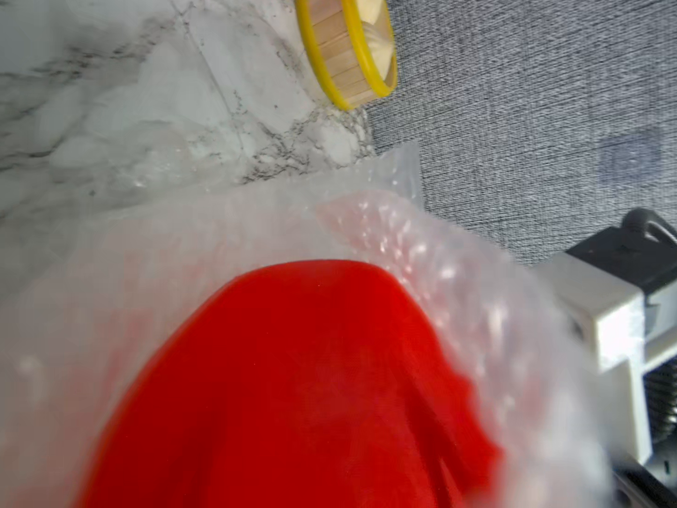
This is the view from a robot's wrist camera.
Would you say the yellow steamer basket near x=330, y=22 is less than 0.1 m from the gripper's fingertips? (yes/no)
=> no
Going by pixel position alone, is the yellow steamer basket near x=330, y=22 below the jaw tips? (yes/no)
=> no
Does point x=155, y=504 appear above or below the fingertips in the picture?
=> below
